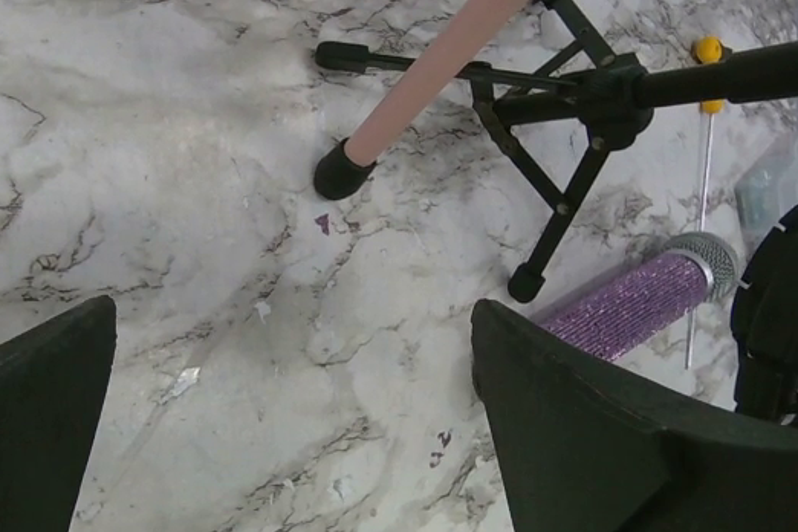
Prompt: How far left/right must the TCP travel to sit in line with the glittery purple microphone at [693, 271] (centimeters)? No need to be exact. Don't use digits.
Response: right: twenty-five centimetres

Prompt: How far must the end effector move forward until its tips are level with the glittery purple microphone (centimeters)? No need to be exact. Don't use digits.
Response: fifteen centimetres

